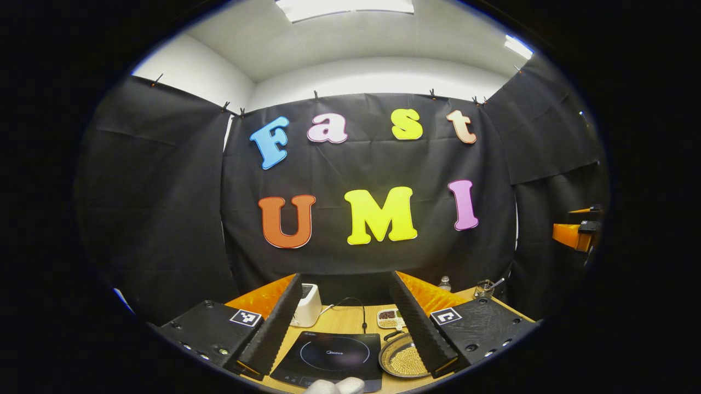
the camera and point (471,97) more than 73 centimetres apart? yep
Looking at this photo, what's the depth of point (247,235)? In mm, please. 828 millimetres, roughly.
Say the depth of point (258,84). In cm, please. About 137.4 centimetres.
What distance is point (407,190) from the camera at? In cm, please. It's 88.0 centimetres away.
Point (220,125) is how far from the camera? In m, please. Roughly 0.837 metres.
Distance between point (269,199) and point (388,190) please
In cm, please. Around 63.0 centimetres.
